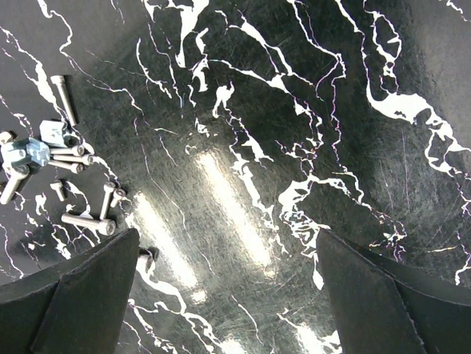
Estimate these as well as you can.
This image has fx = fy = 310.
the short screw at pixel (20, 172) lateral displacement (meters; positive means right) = -0.168
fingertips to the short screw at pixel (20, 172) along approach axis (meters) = 0.096
